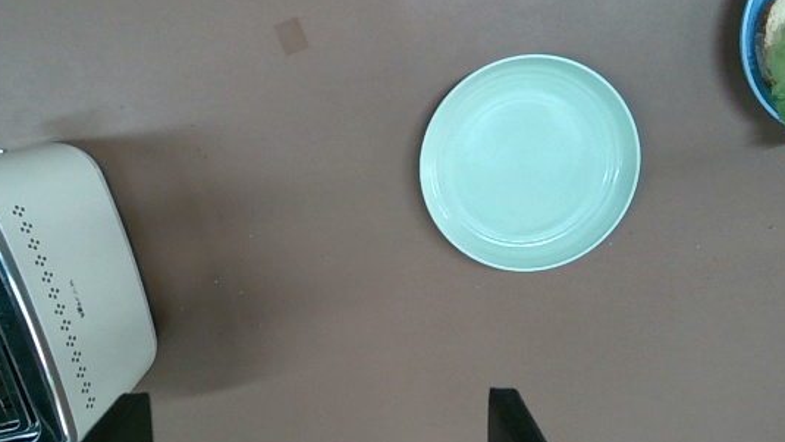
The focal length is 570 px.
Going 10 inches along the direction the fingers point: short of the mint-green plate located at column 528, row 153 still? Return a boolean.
true

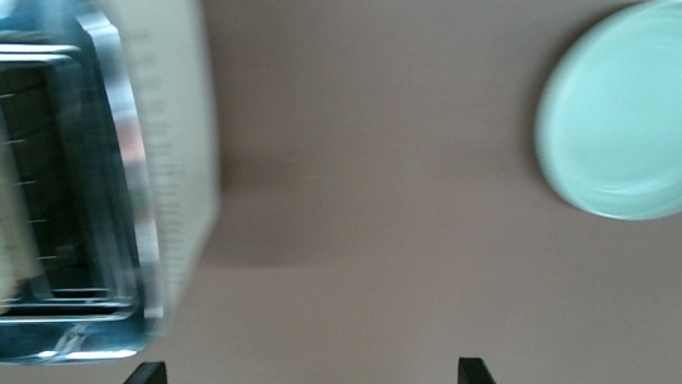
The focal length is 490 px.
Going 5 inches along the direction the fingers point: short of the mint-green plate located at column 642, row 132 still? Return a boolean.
true

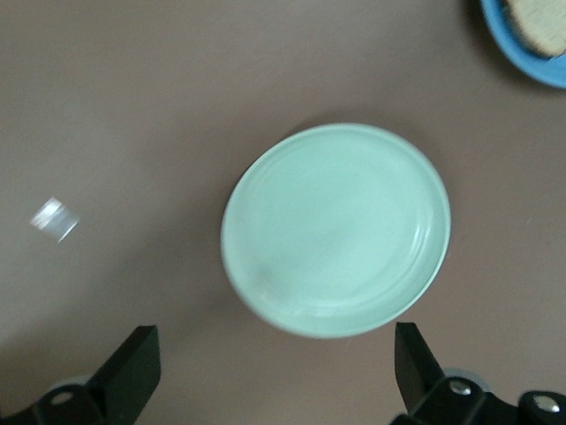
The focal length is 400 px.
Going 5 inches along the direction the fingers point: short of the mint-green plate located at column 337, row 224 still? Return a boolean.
true

